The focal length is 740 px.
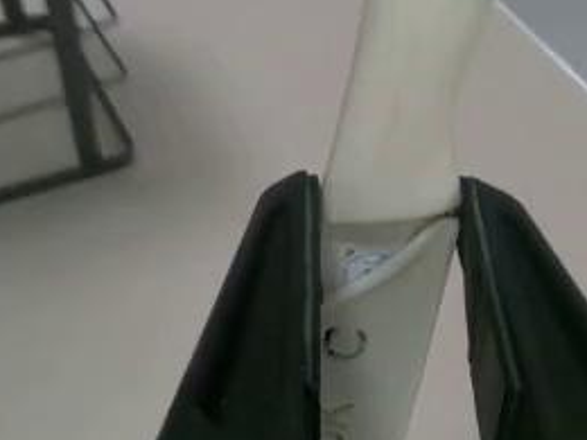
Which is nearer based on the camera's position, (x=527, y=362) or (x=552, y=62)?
(x=527, y=362)

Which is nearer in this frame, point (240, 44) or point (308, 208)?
point (308, 208)

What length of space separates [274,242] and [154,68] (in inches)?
16.96

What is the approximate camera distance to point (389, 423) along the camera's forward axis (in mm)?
126

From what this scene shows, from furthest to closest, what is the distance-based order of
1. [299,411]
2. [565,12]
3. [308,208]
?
[565,12]
[308,208]
[299,411]

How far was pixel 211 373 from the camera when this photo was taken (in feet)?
0.278

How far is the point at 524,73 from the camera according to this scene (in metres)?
0.558

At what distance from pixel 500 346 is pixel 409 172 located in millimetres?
30

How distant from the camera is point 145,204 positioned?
44.2cm

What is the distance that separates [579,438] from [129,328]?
340 millimetres

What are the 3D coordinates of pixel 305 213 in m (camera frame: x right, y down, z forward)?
(0.002, -0.001, 0.109)

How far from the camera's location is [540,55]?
565 mm

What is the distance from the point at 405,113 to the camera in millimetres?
102

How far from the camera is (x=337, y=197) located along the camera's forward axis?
11.0cm

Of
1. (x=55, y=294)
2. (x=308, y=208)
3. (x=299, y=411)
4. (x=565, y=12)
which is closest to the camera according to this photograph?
(x=299, y=411)

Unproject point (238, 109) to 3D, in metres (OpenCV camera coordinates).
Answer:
(-0.037, -0.076, 0.508)

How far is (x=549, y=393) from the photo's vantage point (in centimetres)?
8.0

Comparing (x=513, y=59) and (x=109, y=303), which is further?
(x=513, y=59)

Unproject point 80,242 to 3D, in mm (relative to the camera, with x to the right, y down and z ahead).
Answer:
(-118, 12, 417)

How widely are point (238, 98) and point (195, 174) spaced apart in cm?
7.8

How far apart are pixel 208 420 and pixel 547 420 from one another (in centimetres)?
3.6

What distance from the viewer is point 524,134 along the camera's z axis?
52.4 cm
